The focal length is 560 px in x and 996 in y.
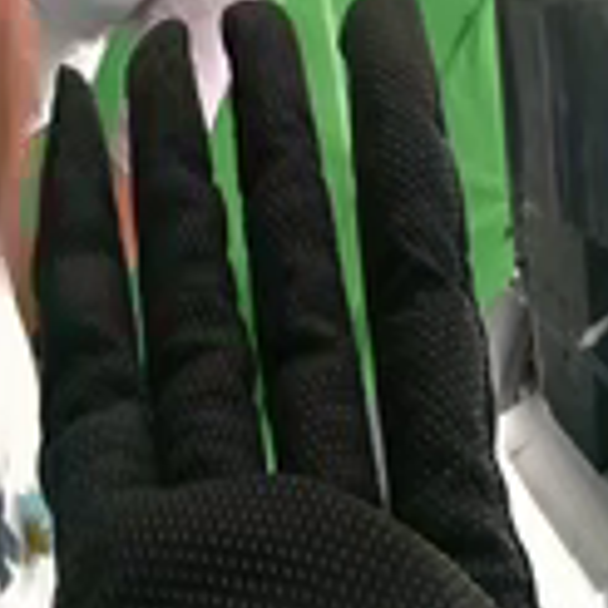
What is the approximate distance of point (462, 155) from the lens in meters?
1.548

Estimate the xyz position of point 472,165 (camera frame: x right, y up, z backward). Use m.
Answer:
(0.457, 0.215, -1.558)

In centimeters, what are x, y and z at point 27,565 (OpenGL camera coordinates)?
(-19.4, -10.3, -38.1)

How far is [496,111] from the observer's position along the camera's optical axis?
1535 millimetres

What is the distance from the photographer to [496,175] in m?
1.576

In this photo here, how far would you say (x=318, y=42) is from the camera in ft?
4.594

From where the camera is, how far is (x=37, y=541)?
38.5 centimetres

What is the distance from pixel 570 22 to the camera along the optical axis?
2.322 meters

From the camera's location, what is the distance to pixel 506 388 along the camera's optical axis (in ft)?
12.315

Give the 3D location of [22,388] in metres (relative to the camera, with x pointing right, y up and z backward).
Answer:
(-0.220, -0.037, -0.421)

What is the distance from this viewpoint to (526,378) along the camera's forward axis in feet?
12.375

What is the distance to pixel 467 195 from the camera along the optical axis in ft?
5.175
